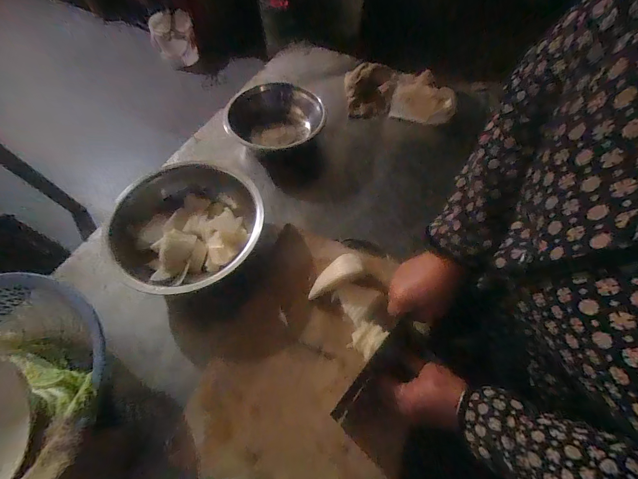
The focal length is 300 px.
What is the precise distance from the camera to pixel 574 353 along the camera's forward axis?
21.3cm

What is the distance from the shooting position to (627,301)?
0.568 ft

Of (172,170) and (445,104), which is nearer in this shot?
(172,170)

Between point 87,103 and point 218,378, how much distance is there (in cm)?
149.8

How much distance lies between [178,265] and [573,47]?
570 mm

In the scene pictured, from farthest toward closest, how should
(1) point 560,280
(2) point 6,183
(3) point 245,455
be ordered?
(2) point 6,183, (3) point 245,455, (1) point 560,280

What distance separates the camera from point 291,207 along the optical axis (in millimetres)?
626

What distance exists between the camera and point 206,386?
452 mm

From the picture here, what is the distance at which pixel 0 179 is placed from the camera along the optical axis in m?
1.061

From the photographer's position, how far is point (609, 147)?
0.186 metres

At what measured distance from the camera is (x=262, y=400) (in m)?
0.442

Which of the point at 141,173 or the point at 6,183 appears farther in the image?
the point at 141,173

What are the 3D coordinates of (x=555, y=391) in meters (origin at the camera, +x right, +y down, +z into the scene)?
(0.276, 0.177, 0.352)

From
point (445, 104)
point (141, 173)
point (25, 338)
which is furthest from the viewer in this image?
point (141, 173)

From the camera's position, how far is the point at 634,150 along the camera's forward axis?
0.173m

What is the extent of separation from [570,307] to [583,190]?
7.9cm

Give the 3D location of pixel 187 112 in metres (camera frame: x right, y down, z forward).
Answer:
(-0.699, -0.673, 1.600)

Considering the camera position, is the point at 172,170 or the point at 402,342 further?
the point at 172,170

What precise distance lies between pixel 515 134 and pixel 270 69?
0.721 m

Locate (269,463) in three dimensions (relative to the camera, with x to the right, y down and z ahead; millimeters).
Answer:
(-67, 298, 402)

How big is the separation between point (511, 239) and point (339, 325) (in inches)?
11.65

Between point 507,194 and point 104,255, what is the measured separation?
638 mm

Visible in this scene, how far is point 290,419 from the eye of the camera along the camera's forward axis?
0.428 m
